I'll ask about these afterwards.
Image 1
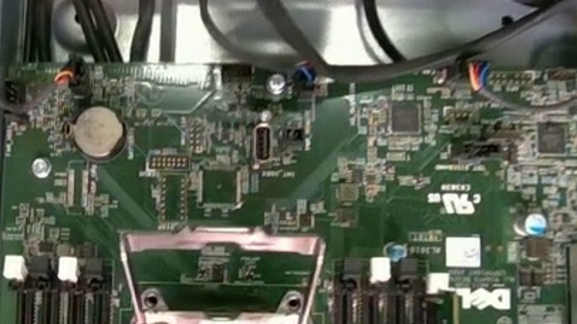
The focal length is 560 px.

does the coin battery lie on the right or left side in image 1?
Left

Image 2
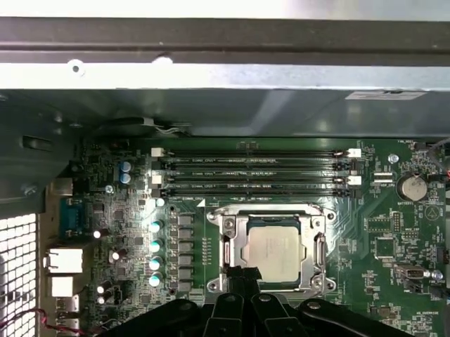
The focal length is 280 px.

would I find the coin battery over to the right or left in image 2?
Right

